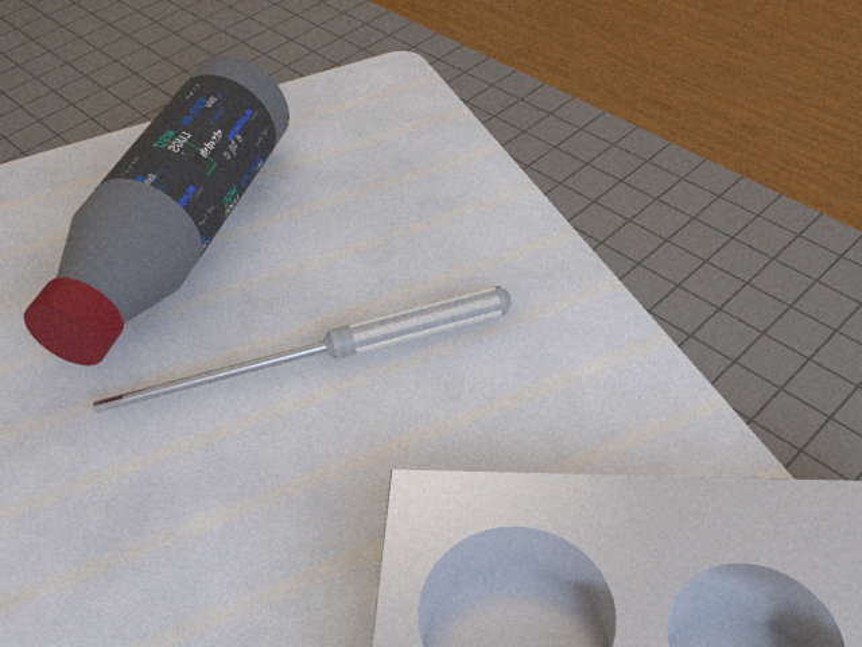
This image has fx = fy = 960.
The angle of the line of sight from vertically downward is 44°.
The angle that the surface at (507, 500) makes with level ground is 0°.
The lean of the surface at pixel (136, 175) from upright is 87°.
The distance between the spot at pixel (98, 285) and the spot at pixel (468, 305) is 12.8 cm.
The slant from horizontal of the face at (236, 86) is 27°.
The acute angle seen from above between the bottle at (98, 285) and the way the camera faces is 20°.
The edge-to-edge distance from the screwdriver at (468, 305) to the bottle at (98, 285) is 1.3 cm.
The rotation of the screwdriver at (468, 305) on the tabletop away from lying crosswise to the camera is 17°.
